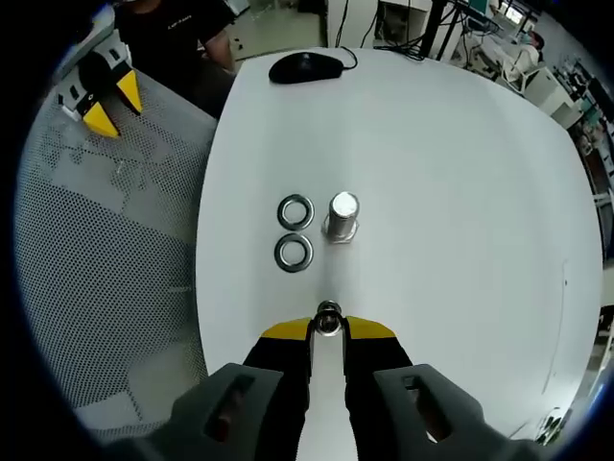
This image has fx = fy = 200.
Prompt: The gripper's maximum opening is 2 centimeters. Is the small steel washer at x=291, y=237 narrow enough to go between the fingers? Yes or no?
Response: no

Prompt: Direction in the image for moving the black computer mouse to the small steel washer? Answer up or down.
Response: down

